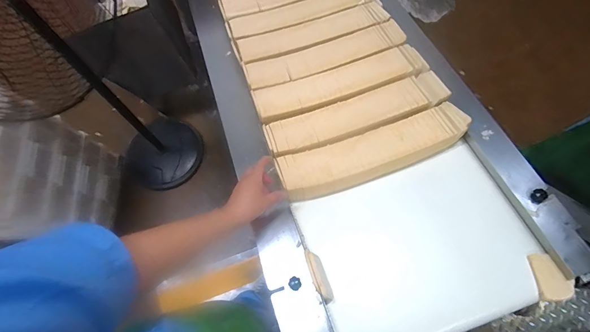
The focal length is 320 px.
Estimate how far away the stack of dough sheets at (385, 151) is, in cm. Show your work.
Opposite edges: (281, 183), (471, 120)
Actual size: about 39.2 cm
Size in the image = sqrt((471 - 281)^2 + (183 - 120)^2) = 200 px
Distance = focal length * actual size / size in the image = 320 * 39.2 / 200 = 62.7 cm
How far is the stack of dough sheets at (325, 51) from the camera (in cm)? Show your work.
Opposite edges: (247, 79), (402, 31)
Actual size: about 38.0 cm
Size in the image = sqrt((402 - 247)^2 + (79 - 31)^2) = 162 px
Distance = focal length * actual size / size in the image = 320 * 38.0 / 162 = 75.1 cm
